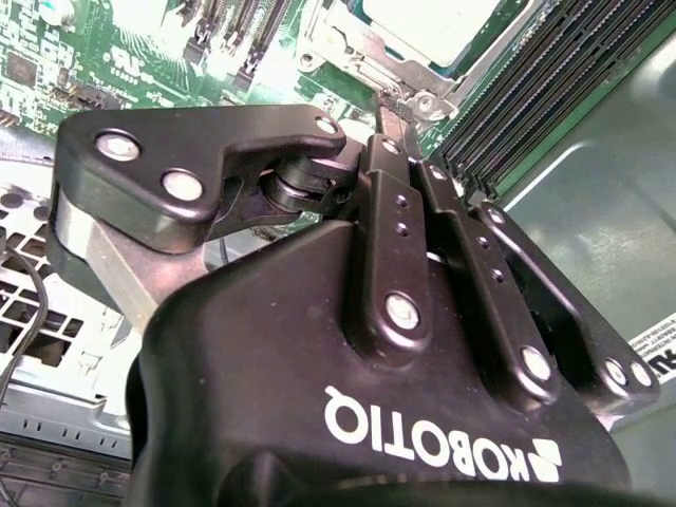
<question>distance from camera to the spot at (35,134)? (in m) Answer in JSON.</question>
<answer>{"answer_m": 0.196}</answer>
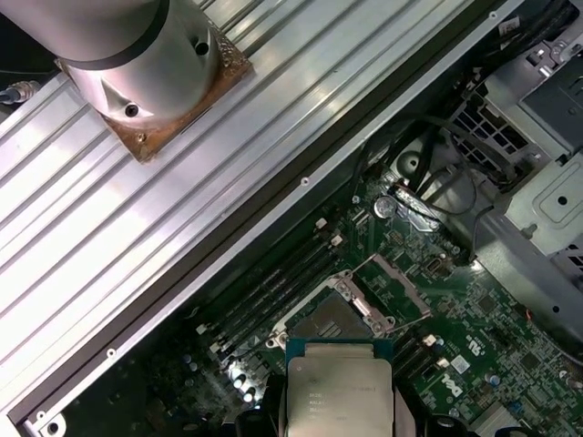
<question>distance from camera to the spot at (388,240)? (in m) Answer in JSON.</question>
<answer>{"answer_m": 0.333}</answer>
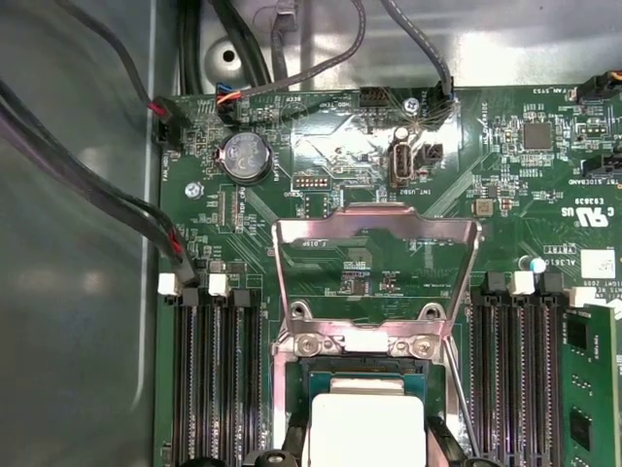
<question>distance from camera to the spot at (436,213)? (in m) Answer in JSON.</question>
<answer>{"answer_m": 0.162}</answer>
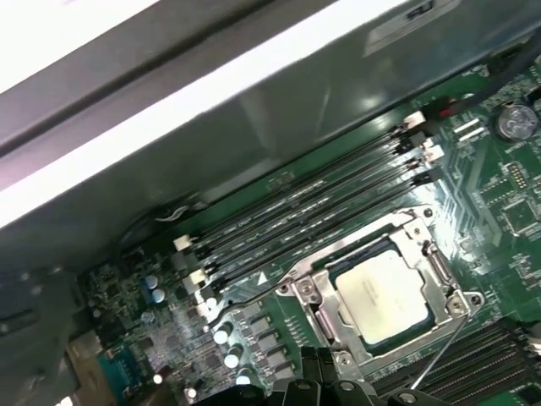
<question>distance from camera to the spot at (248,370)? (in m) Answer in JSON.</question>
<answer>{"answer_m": 0.196}</answer>
